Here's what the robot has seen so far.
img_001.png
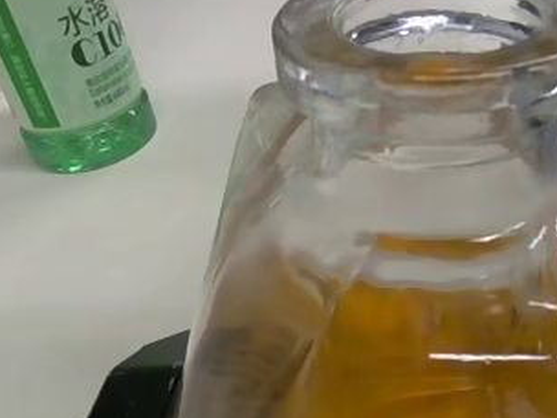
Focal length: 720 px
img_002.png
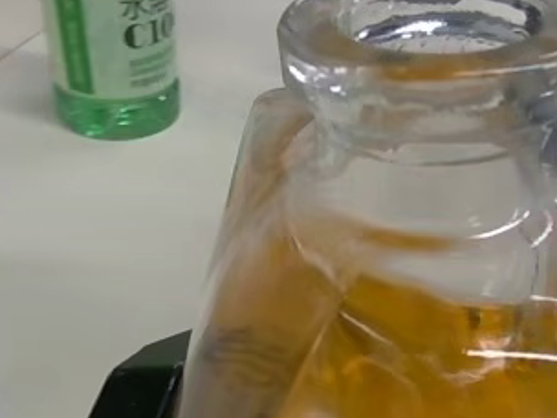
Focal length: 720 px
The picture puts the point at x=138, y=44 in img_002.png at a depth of 35.5 centimetres.
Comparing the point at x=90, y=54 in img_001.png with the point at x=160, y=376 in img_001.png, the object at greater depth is the point at x=90, y=54 in img_001.png.
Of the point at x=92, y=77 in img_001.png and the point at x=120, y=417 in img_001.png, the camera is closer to the point at x=120, y=417 in img_001.png.
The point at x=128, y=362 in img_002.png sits 6.9 centimetres from the camera.
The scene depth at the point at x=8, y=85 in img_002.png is 41.8 centimetres.
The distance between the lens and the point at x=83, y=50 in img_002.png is 35.4 centimetres.
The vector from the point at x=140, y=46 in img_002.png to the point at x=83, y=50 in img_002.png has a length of 2.6 centimetres.
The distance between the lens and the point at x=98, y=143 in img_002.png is 37.2 centimetres.
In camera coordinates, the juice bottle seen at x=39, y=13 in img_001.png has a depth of 31.7 centimetres.
